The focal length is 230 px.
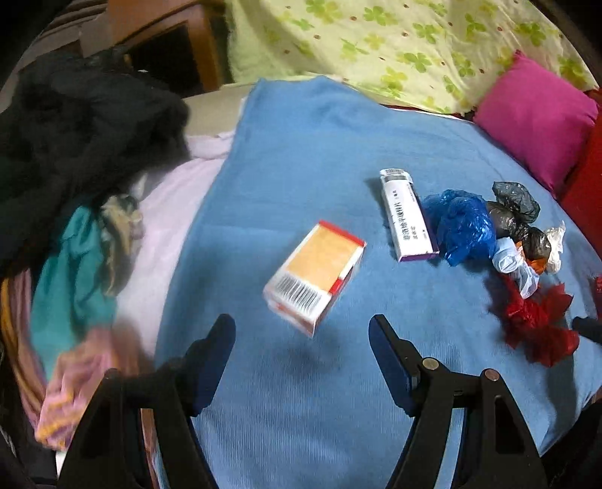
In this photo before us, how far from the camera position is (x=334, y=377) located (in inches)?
6.68

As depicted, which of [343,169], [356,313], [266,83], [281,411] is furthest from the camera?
[266,83]

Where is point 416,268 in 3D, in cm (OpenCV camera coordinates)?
(12.0, 1.0, 22.0)

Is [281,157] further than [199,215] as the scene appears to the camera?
Yes

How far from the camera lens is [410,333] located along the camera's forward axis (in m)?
0.18

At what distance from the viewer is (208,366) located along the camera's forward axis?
7.8 centimetres

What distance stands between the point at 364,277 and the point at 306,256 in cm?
7.0

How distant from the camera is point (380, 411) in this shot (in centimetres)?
14.8

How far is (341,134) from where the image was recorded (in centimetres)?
39.5

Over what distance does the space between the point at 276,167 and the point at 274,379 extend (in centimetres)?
29.3

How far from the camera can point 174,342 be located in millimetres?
197

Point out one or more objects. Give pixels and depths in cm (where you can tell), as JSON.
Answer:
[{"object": "blue blanket", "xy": [301, 151], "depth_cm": 36.2}, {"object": "pale bag", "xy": [514, 263]}, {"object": "pink pillow", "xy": [534, 117]}, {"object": "green clover quilt", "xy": [395, 49]}, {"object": "orange-and-white box", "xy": [316, 271], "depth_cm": 17.9}, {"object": "white-and-purple box", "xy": [408, 218], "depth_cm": 23.1}]

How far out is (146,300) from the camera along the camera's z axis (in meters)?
0.23

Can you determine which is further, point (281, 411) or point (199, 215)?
point (199, 215)

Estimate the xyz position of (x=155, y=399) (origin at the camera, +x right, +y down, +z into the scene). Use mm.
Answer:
(-47, 46, 54)

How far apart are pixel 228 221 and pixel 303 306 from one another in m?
0.16

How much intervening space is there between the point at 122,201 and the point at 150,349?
0.854 ft

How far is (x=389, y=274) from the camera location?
219mm
